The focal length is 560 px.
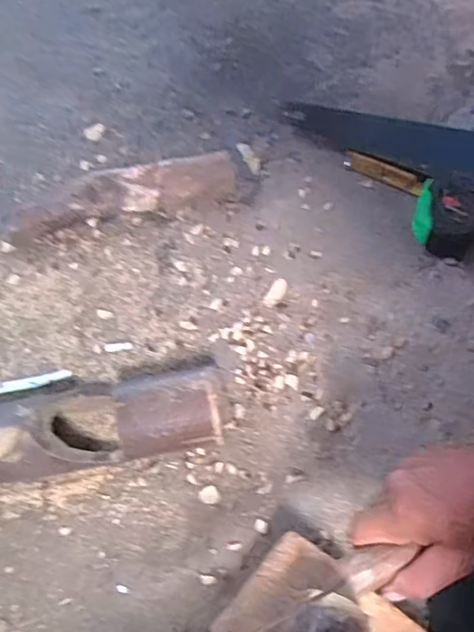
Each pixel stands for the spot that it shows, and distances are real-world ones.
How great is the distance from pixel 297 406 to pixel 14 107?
56.7 centimetres

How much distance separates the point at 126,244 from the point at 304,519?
388 mm

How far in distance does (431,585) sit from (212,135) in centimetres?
60.5

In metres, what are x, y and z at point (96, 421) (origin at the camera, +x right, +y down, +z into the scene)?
(-0.151, 0.114, 0.598)

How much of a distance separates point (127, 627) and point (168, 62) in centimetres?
71.5

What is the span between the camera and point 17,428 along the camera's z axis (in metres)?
0.539

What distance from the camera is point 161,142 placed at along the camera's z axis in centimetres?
76.2

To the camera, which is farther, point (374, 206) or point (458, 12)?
point (458, 12)

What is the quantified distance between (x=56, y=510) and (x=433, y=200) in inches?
20.71

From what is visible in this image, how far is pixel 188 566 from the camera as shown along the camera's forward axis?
52.2 centimetres

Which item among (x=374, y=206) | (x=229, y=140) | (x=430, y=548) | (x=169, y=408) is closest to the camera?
(x=430, y=548)

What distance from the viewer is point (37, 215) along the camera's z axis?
675mm

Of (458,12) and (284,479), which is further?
(458,12)

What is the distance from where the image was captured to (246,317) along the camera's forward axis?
2.108ft

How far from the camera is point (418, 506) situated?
14.02 inches

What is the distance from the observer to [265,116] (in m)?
0.768

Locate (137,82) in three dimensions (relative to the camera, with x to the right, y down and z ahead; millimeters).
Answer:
(-135, -317, 805)

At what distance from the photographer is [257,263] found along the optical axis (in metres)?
0.676

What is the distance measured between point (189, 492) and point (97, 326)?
0.224m

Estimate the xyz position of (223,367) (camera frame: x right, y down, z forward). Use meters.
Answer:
(-0.014, 0.057, 0.617)

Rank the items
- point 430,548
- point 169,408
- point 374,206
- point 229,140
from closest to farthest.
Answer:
point 430,548 < point 169,408 < point 374,206 < point 229,140

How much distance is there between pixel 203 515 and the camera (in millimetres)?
542

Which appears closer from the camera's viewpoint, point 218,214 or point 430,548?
point 430,548
